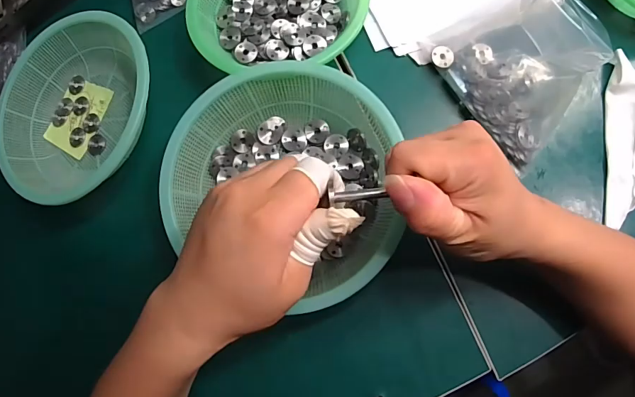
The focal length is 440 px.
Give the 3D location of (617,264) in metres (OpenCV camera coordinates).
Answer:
(0.213, 0.054, 0.257)

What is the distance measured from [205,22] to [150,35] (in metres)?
0.082

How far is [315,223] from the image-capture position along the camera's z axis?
237 mm

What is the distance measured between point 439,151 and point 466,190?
0.087 feet

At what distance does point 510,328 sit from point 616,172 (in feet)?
0.599

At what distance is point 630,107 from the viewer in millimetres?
349

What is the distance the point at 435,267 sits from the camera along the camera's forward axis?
357 mm

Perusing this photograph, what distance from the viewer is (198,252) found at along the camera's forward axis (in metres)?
0.239

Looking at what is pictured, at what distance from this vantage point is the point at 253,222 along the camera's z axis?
22.2 centimetres

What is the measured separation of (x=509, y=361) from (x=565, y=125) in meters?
0.226

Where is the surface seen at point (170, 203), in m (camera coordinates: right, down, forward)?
(-0.114, 0.006, 0.325)

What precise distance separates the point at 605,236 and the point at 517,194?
0.108 meters

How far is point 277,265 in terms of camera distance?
23.1cm

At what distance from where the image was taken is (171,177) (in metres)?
0.328

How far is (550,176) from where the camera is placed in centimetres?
36.0

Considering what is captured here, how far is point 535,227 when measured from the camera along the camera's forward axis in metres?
0.257

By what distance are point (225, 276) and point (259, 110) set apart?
7.42 inches

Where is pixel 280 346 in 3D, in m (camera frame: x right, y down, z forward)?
(-0.033, 0.128, 0.358)
